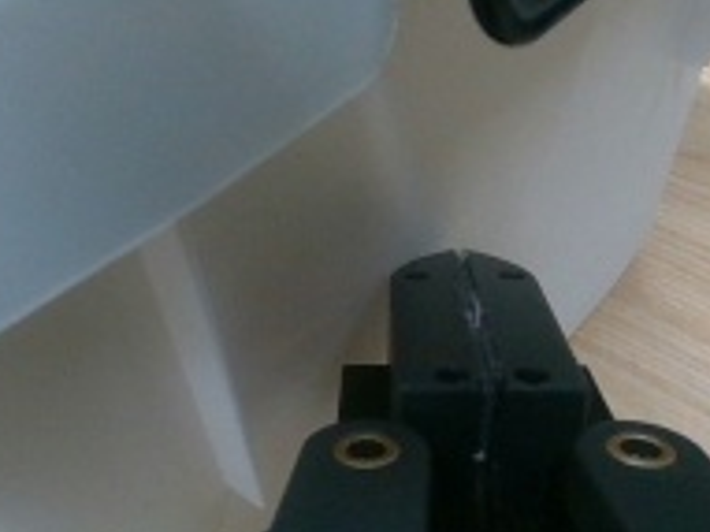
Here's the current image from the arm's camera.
Please verify whether the lens is less than 4 centimeters from the point at <403, 492>.
1. Yes
2. No
2
Please report the distance between the lens and the point at <600, 366>.
1. 38.3 centimeters
2. 17.8 centimeters
2
Please tell me the depth of the wall near <518, 158> as seen from the camera.
1. 43.1 centimeters
2. 5.8 centimeters
3. 22.1 centimeters
4. 11.3 centimeters
4
Guess how far the point at <525, 91> is from the lens.
1. 18.9 centimeters
2. 10.1 centimeters
2
How far off is the point at <685, 385> from whoever took this picture?
1. 35.5 centimeters
2. 72.8 centimeters
3. 17.4 centimeters
3
At what distance from the camera does the point at <533, 199> appear?
1. 3.4 centimeters
2. 6.6 centimeters
3. 12.9 centimeters
3
I'd like the distance from the camera to the point at <221, 120>.
1. 4.1 centimeters
2. 6.1 centimeters
3. 2.8 centimeters
2
